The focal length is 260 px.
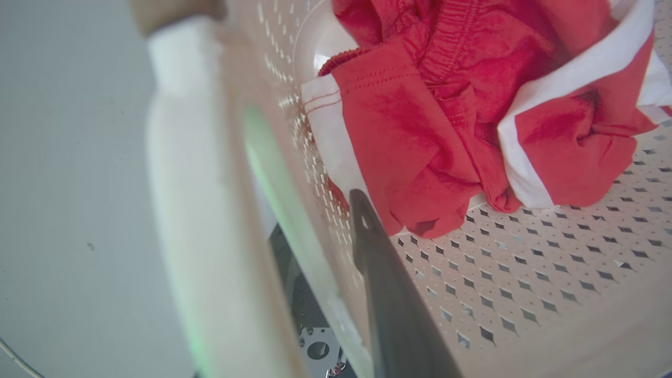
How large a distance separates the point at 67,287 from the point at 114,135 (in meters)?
0.284

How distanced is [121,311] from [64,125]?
0.320m

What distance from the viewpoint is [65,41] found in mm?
334

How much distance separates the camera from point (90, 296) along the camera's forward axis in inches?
16.62

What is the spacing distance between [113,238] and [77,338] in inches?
8.71

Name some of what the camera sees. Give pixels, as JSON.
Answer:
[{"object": "white handle", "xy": [184, 199]}]

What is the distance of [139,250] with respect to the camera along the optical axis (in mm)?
415

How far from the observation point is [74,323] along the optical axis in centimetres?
42.8

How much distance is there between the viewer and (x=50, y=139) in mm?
359

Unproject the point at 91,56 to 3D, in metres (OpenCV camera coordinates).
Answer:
(-0.340, -0.172, 0.344)

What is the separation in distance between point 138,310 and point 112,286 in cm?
6.1

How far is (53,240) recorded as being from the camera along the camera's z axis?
39.3 cm

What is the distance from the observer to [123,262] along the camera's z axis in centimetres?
41.7

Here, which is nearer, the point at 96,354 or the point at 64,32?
the point at 64,32

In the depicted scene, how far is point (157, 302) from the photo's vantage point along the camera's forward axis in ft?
1.441

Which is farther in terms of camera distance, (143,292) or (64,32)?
(143,292)

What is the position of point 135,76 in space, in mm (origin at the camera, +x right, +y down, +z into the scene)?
(-284, -147, 358)
